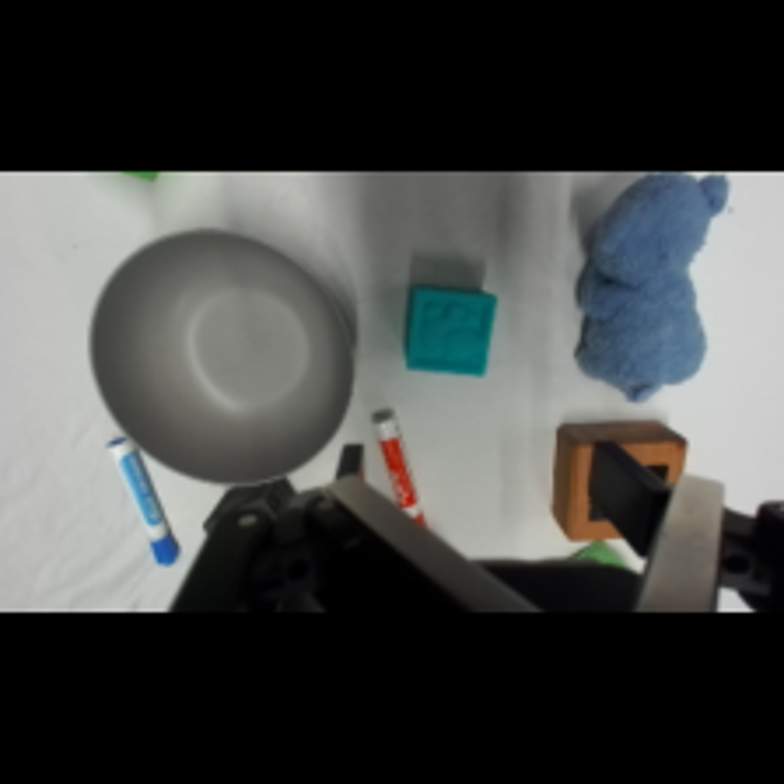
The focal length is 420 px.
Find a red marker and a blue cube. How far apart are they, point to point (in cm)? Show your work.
Red marker: pixel (390, 435), depth ≈ 34.5 cm
Blue cube: pixel (446, 330), depth ≈ 28.7 cm
Gap in the image plane ≈ 8.6 cm
Depth gap = 34.5 − 28.7 = 5.8 cm
Total distance = √(gap in the image plane² + depth gap²) = √(8.6² + 5.8²) = 10.4 cm
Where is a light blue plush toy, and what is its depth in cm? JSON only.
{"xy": [642, 334], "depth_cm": 29.3}
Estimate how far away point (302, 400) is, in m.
0.341
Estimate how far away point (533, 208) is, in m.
0.310
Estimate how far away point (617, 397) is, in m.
0.352
